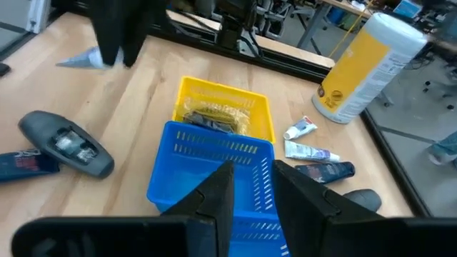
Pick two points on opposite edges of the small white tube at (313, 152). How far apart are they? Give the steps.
Physical size ≈ 10.1 cm
Opposite edges: (285, 148), (339, 157)
Apparent size = √((339 - 285)² + (157 - 148)²) = 55 px
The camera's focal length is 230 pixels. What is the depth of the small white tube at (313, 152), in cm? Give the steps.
Distance = focal length · physical size / apparent size = 230 · 10.1 / 55 = 42.2 cm
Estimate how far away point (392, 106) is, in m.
2.722
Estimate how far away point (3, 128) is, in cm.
29.0
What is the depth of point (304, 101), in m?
0.550
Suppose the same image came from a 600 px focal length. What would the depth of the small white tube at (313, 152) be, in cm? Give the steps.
Distance = focal length · physical size / apparent size = 600 · 10.1 / 55 = 110.2 cm
